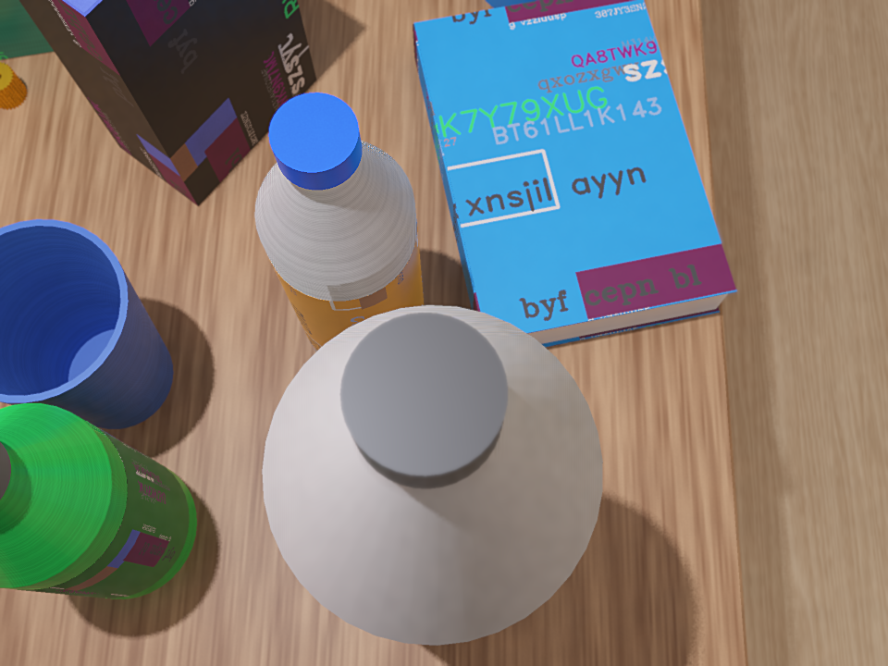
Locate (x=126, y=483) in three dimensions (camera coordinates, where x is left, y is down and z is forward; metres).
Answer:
(0.125, 0.059, 0.368)

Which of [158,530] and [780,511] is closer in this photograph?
[158,530]

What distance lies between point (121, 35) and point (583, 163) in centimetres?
23.3

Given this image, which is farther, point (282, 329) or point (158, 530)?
point (282, 329)

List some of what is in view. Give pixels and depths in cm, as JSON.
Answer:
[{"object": "book", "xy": [569, 169], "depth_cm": 48.9}]

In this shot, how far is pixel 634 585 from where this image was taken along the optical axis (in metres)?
0.457

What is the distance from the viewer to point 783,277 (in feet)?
4.641

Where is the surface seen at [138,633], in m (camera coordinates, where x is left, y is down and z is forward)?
(0.147, 0.145, 0.452)

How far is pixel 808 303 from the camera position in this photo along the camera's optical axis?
4.598 feet

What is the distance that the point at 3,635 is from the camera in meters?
0.452

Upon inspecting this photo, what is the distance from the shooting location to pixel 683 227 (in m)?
0.479

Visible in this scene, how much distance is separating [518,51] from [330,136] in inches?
9.12

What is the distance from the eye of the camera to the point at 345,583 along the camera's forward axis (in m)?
0.219

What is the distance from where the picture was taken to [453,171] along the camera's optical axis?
1.606ft

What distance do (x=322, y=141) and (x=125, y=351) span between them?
0.147 meters

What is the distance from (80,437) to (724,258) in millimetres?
313

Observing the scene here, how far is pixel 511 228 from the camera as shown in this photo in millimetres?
479

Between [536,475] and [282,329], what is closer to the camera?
[536,475]
